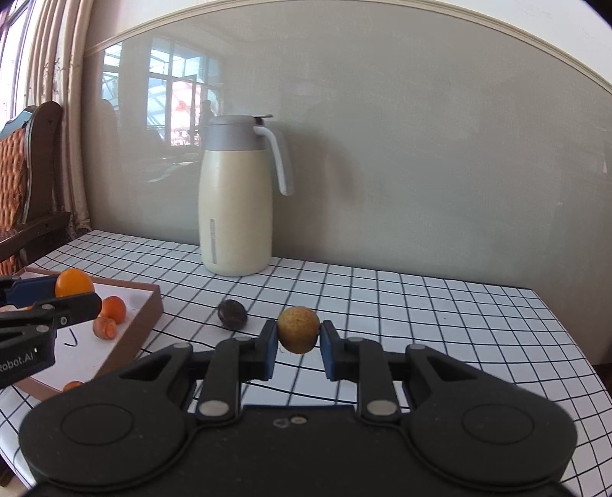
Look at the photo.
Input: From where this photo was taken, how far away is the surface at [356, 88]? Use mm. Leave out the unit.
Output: 457
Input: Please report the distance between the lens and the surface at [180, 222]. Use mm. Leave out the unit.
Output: 643
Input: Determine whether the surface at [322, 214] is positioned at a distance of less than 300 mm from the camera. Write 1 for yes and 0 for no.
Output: 0
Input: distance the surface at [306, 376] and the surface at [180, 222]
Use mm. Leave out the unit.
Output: 501
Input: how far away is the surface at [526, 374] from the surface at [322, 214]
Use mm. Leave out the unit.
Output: 463
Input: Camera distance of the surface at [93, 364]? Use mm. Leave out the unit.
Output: 266
